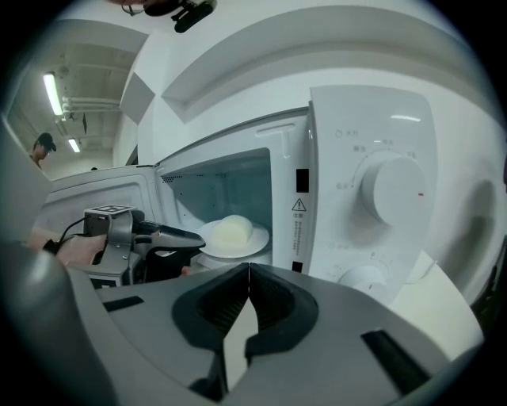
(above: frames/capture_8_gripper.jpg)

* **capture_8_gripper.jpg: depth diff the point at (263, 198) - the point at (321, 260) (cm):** 31.5
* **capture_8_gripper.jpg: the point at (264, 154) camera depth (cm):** 12.5
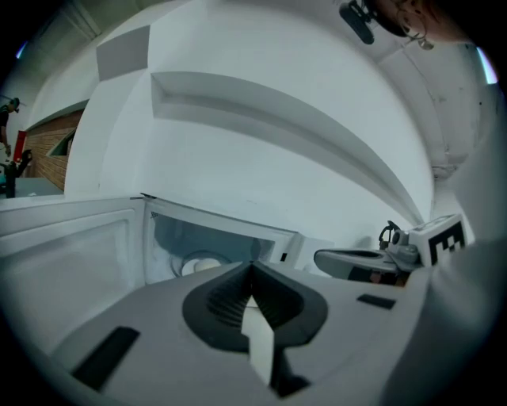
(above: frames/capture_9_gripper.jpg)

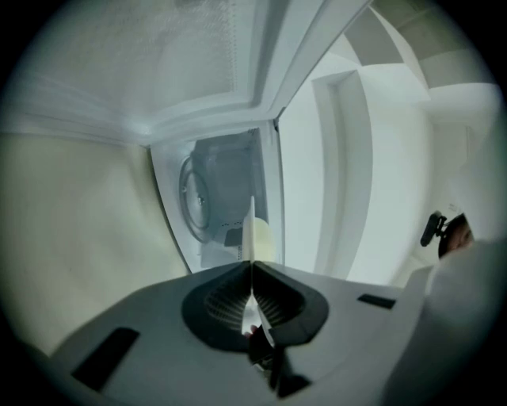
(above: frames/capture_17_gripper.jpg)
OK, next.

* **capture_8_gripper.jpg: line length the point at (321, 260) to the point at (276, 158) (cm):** 9.7
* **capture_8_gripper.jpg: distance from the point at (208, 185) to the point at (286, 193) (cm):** 34.1
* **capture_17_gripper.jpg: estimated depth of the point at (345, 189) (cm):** 54.3
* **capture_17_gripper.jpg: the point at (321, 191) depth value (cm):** 53.5
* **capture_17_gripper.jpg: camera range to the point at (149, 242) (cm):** 17.1
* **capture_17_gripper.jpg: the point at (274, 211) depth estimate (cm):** 22.1
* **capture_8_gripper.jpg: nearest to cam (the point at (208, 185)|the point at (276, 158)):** point at (276, 158)
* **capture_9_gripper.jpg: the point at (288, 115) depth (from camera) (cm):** 48.2
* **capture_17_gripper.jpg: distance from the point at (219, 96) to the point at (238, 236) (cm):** 34.2
